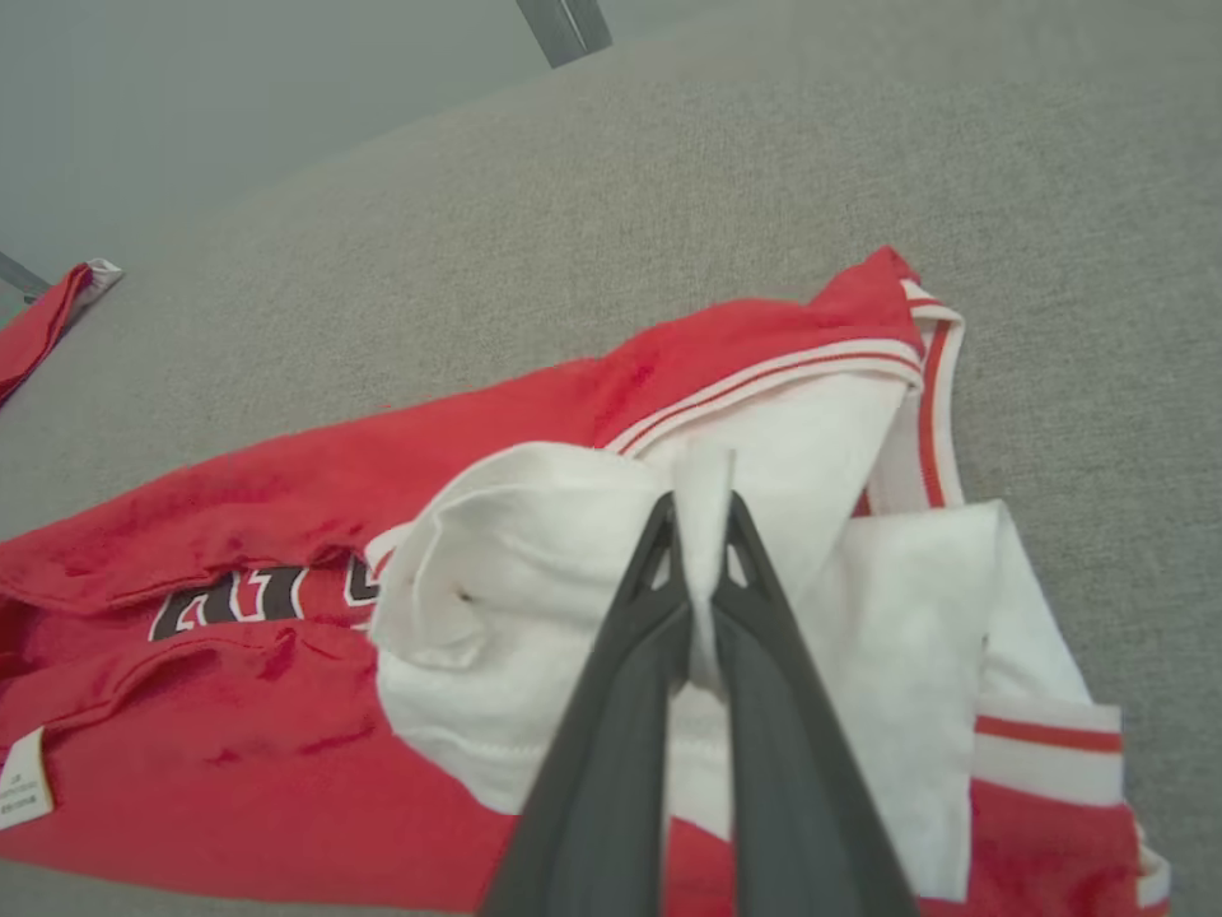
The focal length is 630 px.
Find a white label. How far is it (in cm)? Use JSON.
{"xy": [22, 785], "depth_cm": 21.2}
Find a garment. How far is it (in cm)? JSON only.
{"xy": [175, 645], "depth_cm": 21.3}
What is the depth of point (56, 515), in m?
0.305
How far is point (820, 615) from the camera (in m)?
0.119
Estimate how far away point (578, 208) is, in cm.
26.6
